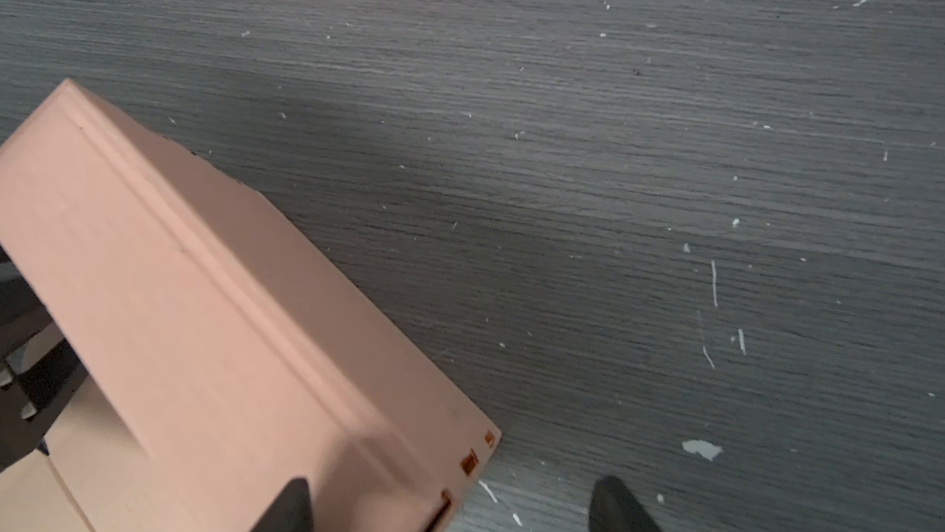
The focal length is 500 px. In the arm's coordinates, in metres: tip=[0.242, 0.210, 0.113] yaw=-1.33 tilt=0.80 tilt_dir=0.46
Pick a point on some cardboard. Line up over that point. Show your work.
Cardboard: pixel (262, 381)
Going straight down, the gripper lands at: (455, 498)
Offset right in the image ≈ -0.042 m
Offset up in the image ≈ 0.021 m
Image right, in the arm's axes = (cos(yaw), sin(yaw)) = (cos(-1.33), sin(-1.33)) = (0.238, -0.971)
Image up, in the arm's axes = (-sin(yaw), cos(yaw)) = (0.971, 0.238)
Move = offset right × image right + offset up × image up = -0.042 × (0.238, -0.971) + 0.021 × (0.971, 0.238) = (0.010, 0.046) m
New position = tip + move = (0.242, 0.210) + (0.010, 0.046) = (0.252, 0.256) m
Length of the move = √(0.010² + 0.046²) = 0.047 m
Lined up to begin with (within 0.02 m)? 0.047 ≥ 0.02, so no
